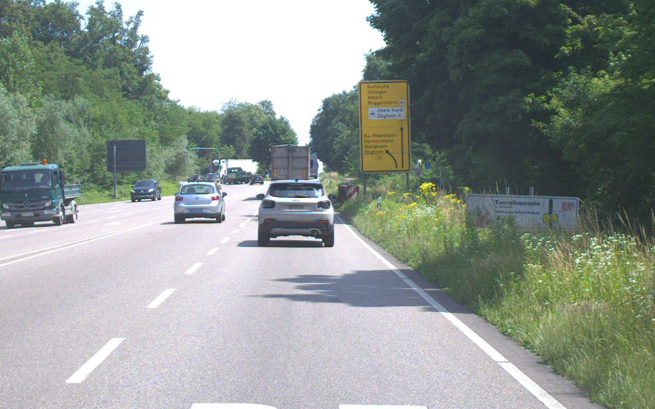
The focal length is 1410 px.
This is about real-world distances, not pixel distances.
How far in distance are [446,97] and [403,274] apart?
1348 inches

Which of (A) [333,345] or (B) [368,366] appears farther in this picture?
(A) [333,345]

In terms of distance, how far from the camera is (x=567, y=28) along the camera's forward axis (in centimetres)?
5025

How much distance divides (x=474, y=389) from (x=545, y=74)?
41659 millimetres

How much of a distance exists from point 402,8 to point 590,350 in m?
46.1

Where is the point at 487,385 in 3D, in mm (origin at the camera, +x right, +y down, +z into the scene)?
(1203, 1349, 10631)

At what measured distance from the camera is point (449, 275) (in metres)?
21.5

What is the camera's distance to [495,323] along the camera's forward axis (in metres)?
15.0

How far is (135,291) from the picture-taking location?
18357mm

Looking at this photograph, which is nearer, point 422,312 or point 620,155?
point 422,312

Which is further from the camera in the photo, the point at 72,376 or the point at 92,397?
the point at 72,376

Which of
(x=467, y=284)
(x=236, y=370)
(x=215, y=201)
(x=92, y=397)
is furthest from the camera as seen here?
(x=215, y=201)

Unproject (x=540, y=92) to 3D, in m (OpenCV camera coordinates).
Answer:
(7.61, -3.99, 50.62)

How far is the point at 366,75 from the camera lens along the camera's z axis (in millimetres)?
58583

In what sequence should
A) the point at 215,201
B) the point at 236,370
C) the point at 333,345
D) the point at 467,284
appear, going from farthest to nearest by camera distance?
the point at 215,201 → the point at 467,284 → the point at 333,345 → the point at 236,370

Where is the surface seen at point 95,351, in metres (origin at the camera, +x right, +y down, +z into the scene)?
(-2.01, 1.27, 12.23)

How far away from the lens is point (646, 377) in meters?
9.17

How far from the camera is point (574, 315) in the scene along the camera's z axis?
41.5 ft

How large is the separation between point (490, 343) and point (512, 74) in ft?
124

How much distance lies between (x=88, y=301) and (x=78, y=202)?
41.8 metres

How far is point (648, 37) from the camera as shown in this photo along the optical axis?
1481 inches

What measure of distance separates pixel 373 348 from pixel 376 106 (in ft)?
151

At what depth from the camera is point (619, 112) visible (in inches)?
1557
